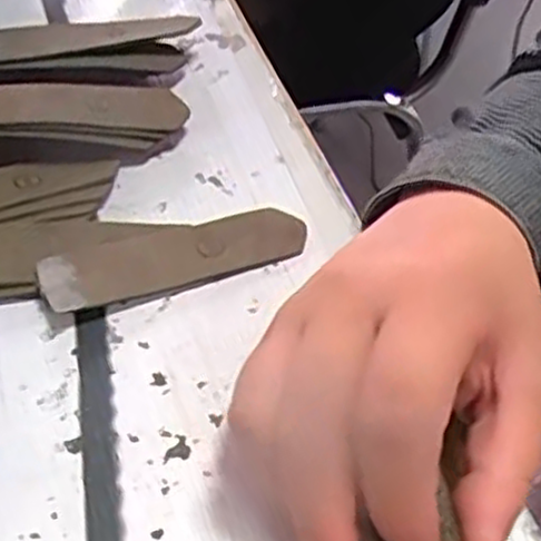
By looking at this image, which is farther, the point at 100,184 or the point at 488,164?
the point at 100,184

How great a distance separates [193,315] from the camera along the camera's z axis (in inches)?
12.17

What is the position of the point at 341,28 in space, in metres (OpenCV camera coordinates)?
(0.061, -0.220, 0.800)

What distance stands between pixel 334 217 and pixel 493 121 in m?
0.07

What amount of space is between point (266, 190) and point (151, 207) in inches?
1.99

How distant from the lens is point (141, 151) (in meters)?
0.37

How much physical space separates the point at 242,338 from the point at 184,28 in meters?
0.18

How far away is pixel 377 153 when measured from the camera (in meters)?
1.34

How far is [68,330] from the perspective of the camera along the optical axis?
298 mm

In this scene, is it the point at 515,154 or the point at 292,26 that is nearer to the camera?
the point at 515,154

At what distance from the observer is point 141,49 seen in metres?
0.40

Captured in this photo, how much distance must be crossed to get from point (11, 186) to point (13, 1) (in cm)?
14.4

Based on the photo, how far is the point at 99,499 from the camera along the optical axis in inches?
9.78

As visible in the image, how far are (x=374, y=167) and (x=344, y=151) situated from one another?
75 mm

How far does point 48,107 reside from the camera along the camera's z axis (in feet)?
1.17

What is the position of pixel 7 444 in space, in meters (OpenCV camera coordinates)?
(-0.088, 0.058, 0.261)

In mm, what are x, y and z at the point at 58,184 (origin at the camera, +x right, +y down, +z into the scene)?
(-90, -37, 344)

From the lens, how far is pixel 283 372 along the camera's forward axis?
22.8 cm

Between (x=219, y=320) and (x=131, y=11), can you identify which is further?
(x=131, y=11)

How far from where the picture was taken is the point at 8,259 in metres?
0.31

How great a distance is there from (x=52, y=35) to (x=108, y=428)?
0.704 ft

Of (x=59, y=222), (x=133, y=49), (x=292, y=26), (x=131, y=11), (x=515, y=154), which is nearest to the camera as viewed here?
(x=515, y=154)

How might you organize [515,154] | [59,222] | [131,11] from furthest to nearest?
[131,11]
[59,222]
[515,154]
